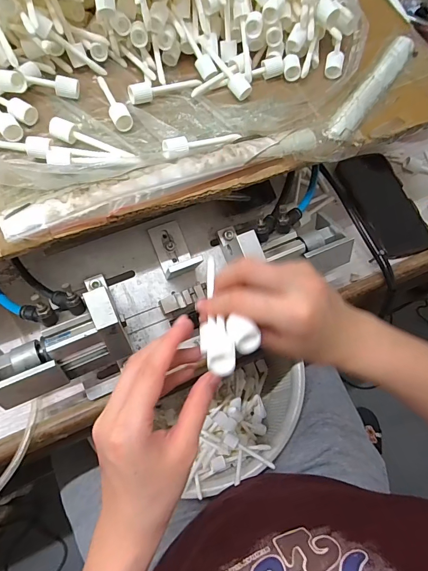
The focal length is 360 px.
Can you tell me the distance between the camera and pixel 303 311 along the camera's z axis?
9.12 inches

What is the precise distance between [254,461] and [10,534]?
781 mm

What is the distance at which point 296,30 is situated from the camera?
0.393m

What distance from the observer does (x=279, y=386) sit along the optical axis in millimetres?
655

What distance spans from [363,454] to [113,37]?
619 mm

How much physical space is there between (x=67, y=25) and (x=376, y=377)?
0.448m

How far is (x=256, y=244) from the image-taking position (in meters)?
0.365

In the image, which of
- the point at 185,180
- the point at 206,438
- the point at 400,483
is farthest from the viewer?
the point at 400,483

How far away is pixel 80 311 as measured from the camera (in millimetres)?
338

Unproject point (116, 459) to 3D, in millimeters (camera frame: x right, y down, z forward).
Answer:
(-59, 105, 220)

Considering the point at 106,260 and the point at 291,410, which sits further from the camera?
the point at 291,410

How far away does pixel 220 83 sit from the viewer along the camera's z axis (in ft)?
1.307

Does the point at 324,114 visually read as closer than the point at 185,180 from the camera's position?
No

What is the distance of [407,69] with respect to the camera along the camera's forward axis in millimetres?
417

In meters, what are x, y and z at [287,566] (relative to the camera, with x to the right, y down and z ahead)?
(0.047, 0.179, 0.231)

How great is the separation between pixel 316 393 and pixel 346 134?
15.66 inches

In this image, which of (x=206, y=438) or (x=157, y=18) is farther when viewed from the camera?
(x=206, y=438)

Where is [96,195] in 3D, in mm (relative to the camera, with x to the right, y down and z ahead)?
(-103, -79, 317)

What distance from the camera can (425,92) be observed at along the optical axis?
1.322 feet

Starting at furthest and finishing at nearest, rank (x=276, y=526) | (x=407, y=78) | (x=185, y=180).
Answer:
(x=407, y=78) > (x=276, y=526) > (x=185, y=180)

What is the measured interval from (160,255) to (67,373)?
0.155m

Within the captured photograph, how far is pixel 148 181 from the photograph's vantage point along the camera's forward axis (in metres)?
0.330

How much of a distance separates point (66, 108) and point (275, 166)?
22.0 cm
